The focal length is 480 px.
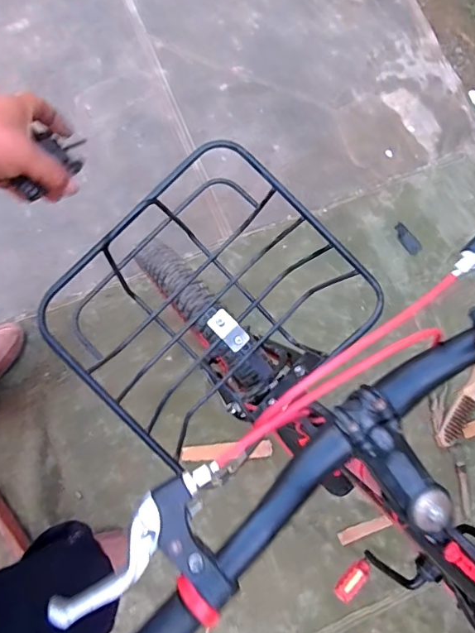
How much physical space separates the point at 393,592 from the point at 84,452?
74.1 cm

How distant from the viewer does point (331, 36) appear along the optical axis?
4.222 ft

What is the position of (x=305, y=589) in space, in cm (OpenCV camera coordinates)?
(14.8, 59.6, 109.5)

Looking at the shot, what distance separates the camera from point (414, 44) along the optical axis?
1.301 metres

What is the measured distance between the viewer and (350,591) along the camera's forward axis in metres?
1.074

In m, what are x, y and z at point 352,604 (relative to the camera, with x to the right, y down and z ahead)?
(0.248, 0.620, 1.085)

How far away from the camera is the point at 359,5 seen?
1302 mm

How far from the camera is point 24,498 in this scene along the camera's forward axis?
1.089 m

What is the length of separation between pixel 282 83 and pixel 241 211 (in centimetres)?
39.3

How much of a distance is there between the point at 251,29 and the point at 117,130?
0.468 metres

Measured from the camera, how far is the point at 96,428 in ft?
3.665

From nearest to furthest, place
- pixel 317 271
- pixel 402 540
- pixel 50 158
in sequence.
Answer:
pixel 50 158
pixel 402 540
pixel 317 271

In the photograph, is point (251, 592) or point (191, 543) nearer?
point (191, 543)

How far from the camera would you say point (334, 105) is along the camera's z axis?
1266 millimetres

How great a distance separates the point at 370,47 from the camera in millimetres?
1296

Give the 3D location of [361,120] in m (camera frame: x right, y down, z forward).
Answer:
(0.334, -0.533, 1.271)

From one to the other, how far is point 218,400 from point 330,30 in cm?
105.0

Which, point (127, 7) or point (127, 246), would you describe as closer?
point (127, 246)

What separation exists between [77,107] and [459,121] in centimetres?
103.0

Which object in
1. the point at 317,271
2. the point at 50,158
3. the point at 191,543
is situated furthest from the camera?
the point at 317,271

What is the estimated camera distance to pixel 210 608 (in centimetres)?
30.3

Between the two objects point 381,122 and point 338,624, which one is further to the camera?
point 381,122

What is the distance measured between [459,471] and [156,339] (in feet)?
2.571
